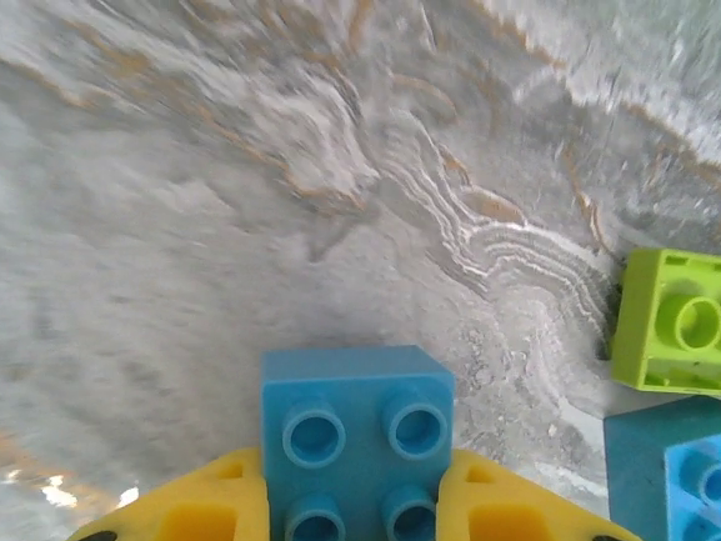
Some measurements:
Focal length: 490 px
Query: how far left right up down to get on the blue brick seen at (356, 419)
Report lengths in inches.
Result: Right by 0.0 in, up by 0.9 in
